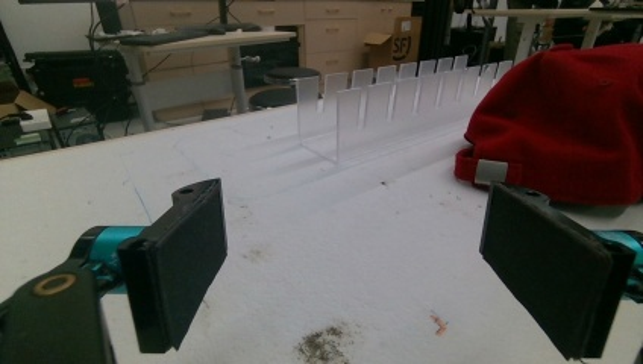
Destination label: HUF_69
Q1. Figure out whether the surface at (219, 222) or the cap located at (560, 120) is nearer the camera.
A1. the surface at (219, 222)

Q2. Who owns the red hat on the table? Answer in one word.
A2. Unknown

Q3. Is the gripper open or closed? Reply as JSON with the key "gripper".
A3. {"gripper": "open"}

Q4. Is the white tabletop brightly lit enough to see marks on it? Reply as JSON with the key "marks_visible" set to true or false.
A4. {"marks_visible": true}

Q5. Estimate the true distance between the cap located at (560, 120) and the surface at (479, 88). I need it in mm.
A5. It's about 174 mm.

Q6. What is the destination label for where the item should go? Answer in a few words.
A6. HUF_69

